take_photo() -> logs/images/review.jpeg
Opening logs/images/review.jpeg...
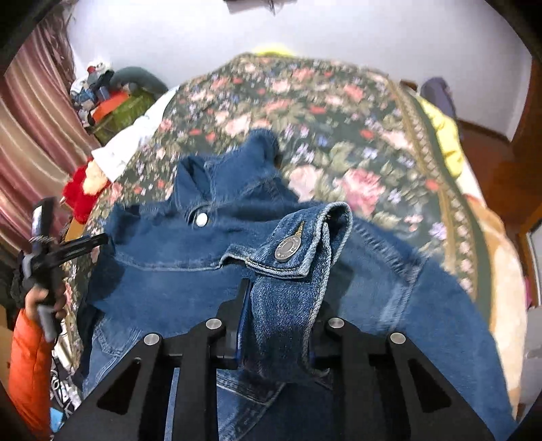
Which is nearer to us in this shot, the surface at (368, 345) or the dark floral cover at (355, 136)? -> the surface at (368, 345)
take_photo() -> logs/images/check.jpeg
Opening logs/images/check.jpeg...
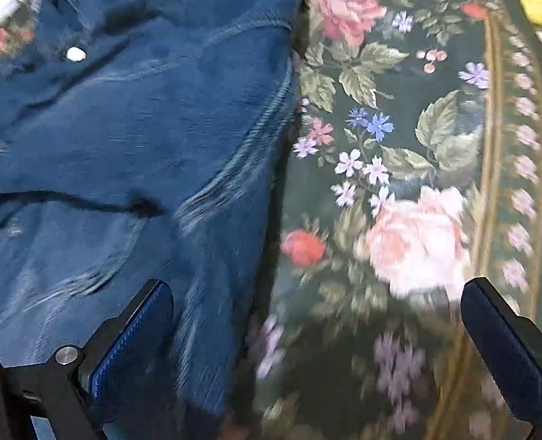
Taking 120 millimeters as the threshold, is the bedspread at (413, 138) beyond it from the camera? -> yes
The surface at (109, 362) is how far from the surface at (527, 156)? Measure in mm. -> ~198 millimeters
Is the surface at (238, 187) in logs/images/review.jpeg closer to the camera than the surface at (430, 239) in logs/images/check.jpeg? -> no
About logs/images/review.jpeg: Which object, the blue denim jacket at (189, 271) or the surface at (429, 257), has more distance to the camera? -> the blue denim jacket at (189, 271)
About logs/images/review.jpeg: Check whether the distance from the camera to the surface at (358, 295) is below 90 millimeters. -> no
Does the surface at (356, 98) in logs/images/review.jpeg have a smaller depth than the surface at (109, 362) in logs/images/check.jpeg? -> no
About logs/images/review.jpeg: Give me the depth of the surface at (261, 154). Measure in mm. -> ~232 millimeters
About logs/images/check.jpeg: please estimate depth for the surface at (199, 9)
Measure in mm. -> ~202 millimeters
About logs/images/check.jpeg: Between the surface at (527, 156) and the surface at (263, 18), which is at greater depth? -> the surface at (263, 18)
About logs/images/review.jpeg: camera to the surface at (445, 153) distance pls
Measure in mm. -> ~241 millimeters
